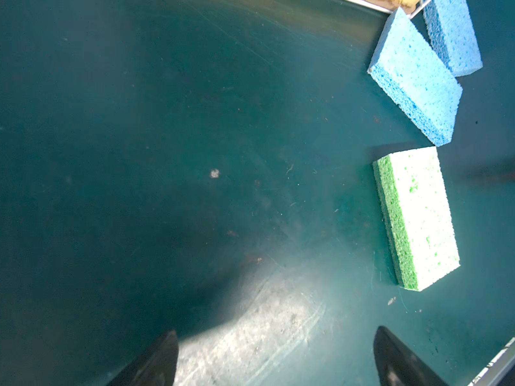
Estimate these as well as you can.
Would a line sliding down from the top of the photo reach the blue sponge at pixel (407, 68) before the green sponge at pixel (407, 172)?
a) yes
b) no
a) yes

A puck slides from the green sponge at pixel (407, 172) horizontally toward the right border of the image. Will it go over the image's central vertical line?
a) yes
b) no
b) no

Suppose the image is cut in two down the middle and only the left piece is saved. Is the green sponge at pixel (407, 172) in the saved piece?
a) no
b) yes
a) no

